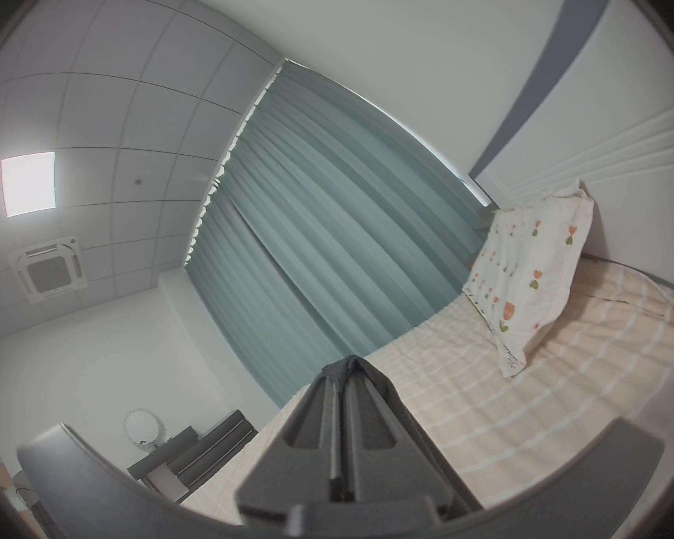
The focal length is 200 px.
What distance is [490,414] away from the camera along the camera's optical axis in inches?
11.80

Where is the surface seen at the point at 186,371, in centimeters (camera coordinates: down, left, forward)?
(145.7, 214.6, 227.2)

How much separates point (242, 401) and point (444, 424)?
2823mm

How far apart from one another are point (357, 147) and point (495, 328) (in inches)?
56.42

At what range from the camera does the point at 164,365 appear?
210.8cm

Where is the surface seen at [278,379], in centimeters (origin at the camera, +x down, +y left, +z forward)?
(140.9, 74.1, 233.2)

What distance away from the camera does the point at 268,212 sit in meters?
1.840

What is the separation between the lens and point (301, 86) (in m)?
1.406

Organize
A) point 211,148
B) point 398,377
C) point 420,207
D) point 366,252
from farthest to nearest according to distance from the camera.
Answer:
point 211,148, point 366,252, point 420,207, point 398,377

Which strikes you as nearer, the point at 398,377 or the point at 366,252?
the point at 398,377

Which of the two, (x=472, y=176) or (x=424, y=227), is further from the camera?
(x=424, y=227)

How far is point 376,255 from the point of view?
148.6 cm

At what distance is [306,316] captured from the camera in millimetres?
1841

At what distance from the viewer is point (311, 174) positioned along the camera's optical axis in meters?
1.568

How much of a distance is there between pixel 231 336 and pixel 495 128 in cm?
324.4

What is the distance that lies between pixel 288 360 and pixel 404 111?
8.038 feet

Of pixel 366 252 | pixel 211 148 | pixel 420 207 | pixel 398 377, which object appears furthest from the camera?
pixel 211 148

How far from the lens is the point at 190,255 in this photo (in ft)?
9.074

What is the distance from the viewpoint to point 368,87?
3.087 feet

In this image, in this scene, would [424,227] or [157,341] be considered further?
[157,341]

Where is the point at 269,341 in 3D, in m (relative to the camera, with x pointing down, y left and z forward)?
(0.854, 0.797, 2.226)

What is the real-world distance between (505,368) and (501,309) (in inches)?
6.37

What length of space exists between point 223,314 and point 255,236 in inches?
54.61
